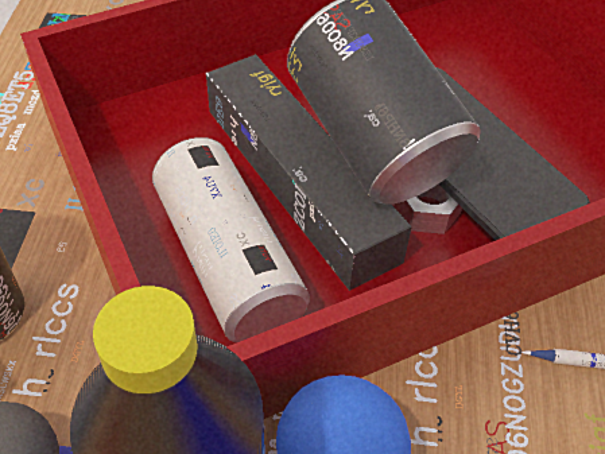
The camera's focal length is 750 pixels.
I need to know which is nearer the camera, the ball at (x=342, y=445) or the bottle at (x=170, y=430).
bottle
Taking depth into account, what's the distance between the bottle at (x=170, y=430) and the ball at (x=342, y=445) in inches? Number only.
5.1
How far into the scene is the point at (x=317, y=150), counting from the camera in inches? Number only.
19.4
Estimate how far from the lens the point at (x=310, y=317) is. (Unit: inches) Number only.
14.7
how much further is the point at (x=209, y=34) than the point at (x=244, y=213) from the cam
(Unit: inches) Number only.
5.2
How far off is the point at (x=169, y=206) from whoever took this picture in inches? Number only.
18.3
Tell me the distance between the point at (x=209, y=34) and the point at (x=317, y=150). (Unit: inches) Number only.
6.0
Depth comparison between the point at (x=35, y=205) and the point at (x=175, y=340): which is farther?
point at (x=35, y=205)
